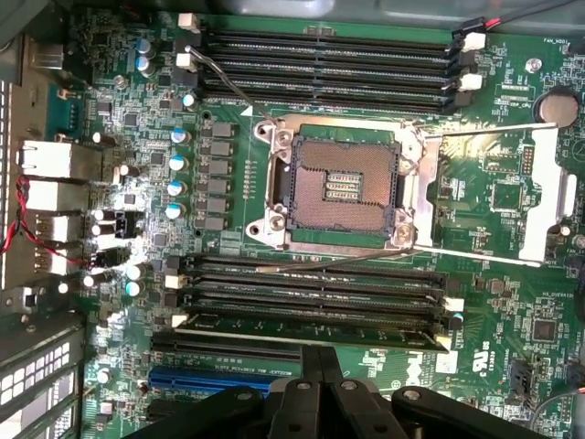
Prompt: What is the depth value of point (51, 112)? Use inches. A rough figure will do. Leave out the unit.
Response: 8

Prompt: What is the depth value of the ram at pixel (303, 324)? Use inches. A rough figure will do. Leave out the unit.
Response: 8

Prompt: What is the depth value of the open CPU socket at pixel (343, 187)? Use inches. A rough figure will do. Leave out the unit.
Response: 8

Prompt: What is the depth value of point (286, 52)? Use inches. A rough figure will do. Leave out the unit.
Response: 8

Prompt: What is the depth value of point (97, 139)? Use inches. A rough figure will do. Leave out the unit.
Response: 8

